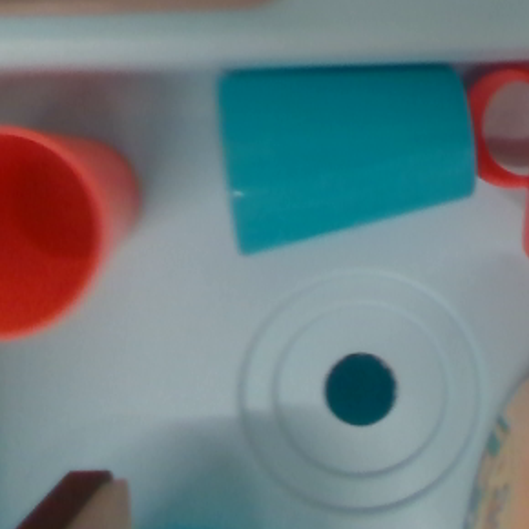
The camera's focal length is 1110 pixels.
1. Tell me the width of the drain near column 360, row 389 in the real world. Answer in mm.
17 millimetres
2. How do the teal cup near column 343, row 154 and the drain near column 360, row 389 compare, which is closer to the camera?
the teal cup
3. If I'm looking through this camera, how far away is the upright red cup near column 0, row 230 (mm)?
252 millimetres
